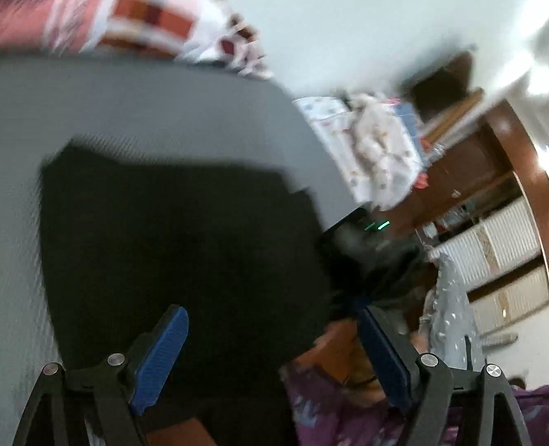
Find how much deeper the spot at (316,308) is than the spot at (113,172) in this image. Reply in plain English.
Roughly 6.7 centimetres farther from the camera.

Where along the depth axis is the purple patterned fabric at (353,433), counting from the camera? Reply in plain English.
20.3 centimetres.

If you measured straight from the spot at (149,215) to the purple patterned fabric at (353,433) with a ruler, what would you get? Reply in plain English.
Approximately 32.5 centimetres.

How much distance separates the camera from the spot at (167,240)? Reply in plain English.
The camera is 22.3 centimetres from the spot at (167,240).

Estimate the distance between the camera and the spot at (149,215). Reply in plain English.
21.8 centimetres or so.

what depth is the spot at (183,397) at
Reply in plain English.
The camera is 16.5 centimetres from the spot at (183,397).

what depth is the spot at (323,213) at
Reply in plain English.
Maybe 48.8 centimetres.

